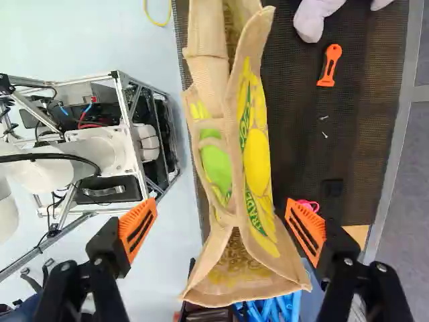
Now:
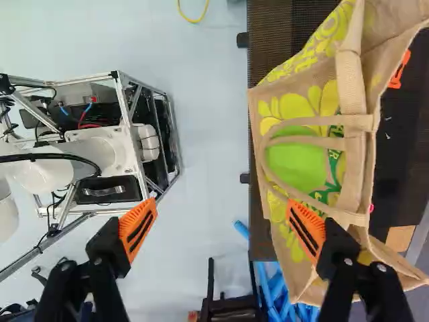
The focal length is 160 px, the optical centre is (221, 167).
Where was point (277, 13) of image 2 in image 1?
hidden
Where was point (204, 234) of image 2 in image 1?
[184, 235]
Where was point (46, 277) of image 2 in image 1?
[36, 278]
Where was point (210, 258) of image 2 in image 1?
[192, 258]
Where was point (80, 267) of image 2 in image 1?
on the gripper
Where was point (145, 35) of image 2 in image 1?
[115, 41]
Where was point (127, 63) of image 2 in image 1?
[99, 68]
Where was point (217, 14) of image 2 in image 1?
hidden
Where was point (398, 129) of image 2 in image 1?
[335, 129]
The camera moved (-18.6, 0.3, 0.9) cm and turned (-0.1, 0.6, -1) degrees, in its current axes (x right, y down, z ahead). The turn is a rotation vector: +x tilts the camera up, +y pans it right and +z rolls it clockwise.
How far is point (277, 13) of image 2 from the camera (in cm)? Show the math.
Same point in image 1: hidden, so can't triangulate
Estimated depth ≈ 39.9 cm
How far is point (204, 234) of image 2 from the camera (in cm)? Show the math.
Same point in image 1: (184, 235)
Lens distortion: small
With the camera's turn undone = (184, 235) rotated by (0.1, -0.6, 1) degrees = (181, 234)
Shift in x = 181 − 204 = -23 px
Pixels from centre = 181 − 221 = -40 px
Depth = (focal length × move right − pixels from centre × move ahead) ÷ shift = (160 × (-18.6) − (-40) × 0.9) ÷ (-23) = (-2976 − (-36)) ÷ (-23) = -2940 ÷ (-23) = 127.8 cm
